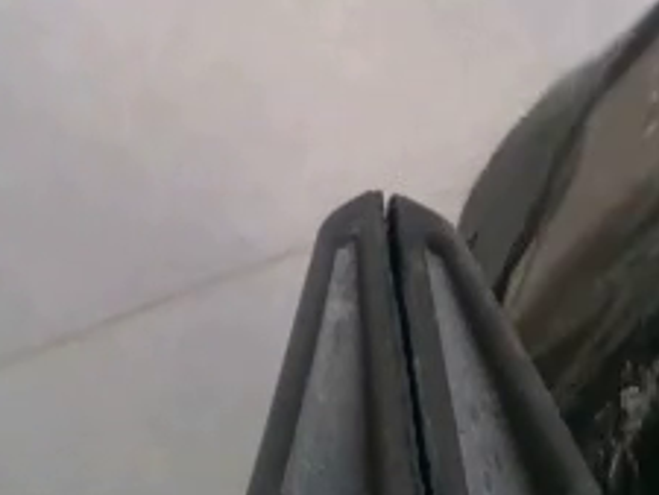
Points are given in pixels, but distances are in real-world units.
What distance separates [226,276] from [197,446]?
0.237ft

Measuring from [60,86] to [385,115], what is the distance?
0.14 meters

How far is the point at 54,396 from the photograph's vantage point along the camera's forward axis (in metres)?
0.39

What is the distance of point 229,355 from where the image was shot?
1.325ft

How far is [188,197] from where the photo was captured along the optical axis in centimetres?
40.6

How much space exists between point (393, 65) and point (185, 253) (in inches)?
4.96

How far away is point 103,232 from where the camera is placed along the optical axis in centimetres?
39.9

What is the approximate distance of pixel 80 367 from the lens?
39.3cm

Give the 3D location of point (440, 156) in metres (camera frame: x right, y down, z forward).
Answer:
(0.050, -0.041, 0.431)

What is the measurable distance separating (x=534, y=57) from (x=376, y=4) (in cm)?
8.0

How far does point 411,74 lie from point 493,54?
0.139 feet

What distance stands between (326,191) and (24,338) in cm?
14.1

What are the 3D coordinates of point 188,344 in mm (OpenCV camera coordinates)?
(-59, 41, 402)

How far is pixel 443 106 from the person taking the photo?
17.16 inches

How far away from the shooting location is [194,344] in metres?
0.40

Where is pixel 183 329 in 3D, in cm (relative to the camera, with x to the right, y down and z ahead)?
(-6.2, 3.5, 40.2)

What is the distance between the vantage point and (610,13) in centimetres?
46.0

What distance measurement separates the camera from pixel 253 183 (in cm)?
41.1
